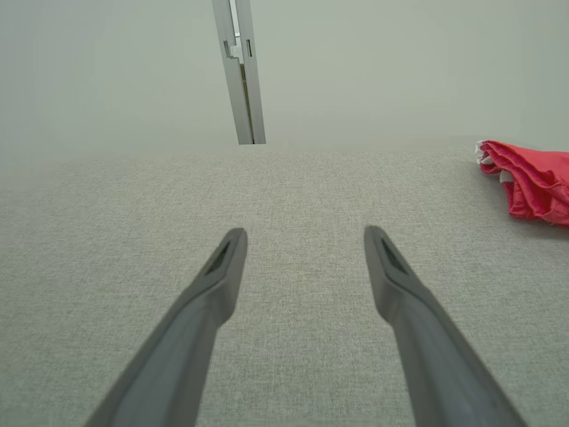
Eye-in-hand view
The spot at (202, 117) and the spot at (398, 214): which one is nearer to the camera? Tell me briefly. The spot at (398, 214), it seems.
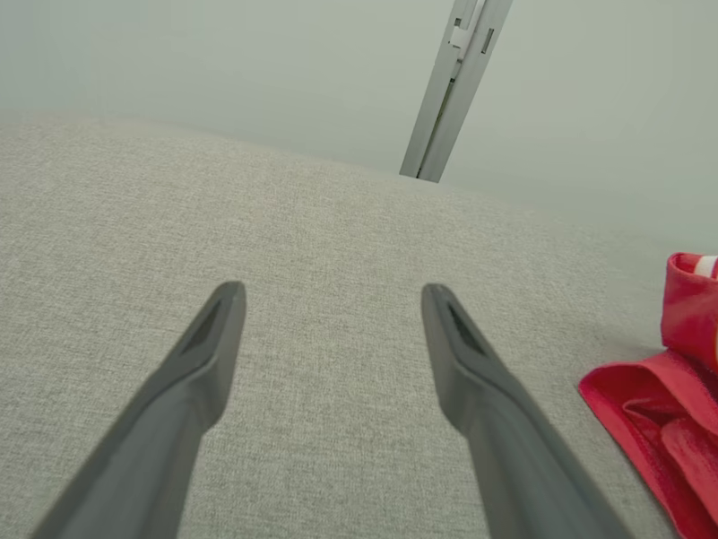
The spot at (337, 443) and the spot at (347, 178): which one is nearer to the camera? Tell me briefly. The spot at (337, 443), it seems.
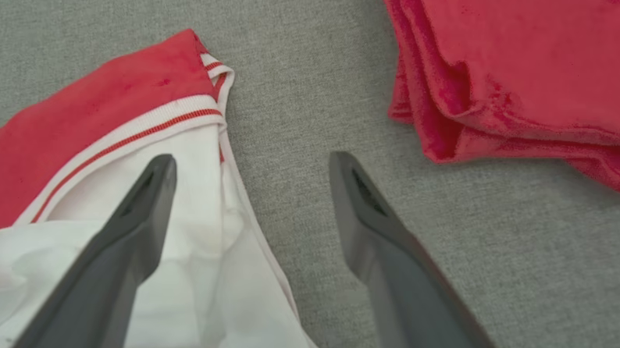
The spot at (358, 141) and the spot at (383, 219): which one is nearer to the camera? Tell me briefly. The spot at (383, 219), it seems.
